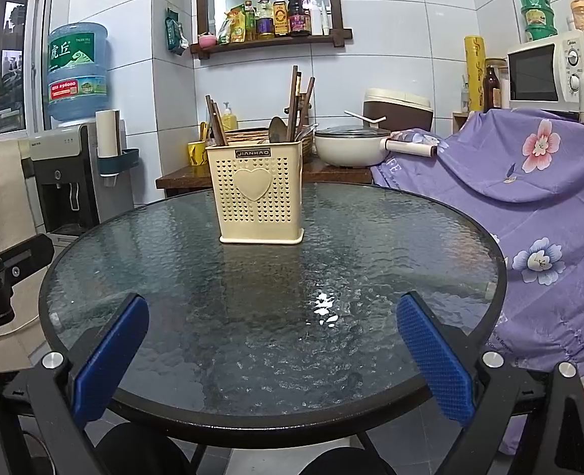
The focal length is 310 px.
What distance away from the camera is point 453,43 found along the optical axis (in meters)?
1.15

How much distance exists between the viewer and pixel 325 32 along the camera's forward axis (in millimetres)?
1161

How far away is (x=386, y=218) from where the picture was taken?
579mm

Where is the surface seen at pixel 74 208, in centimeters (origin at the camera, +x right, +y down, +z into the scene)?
(-81.8, -8.8, 95.8)

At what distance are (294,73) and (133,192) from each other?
1.02 meters

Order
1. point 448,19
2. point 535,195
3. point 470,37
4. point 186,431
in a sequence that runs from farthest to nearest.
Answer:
1. point 448,19
2. point 470,37
3. point 535,195
4. point 186,431

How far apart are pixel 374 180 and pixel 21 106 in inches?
56.87

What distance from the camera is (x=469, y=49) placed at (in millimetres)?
1021

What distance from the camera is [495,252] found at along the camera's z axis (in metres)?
0.40

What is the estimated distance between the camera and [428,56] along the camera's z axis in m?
1.20

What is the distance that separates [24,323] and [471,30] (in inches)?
95.56

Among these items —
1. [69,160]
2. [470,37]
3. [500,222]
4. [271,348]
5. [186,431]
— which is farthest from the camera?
[470,37]

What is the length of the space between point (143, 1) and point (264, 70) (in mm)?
664

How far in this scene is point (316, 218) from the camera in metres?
0.60

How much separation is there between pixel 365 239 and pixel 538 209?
1.677 feet

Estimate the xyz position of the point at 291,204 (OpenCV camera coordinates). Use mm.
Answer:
(0, -49, 461)

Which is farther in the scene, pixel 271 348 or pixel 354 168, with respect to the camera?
pixel 354 168

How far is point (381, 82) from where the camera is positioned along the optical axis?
1283mm

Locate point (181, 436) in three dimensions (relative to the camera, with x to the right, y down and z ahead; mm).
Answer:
(-78, 151, 187)

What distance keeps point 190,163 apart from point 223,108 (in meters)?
0.32

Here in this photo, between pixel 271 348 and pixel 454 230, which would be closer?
pixel 271 348

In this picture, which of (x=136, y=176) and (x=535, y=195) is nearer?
(x=535, y=195)

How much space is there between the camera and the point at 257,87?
53.18 inches
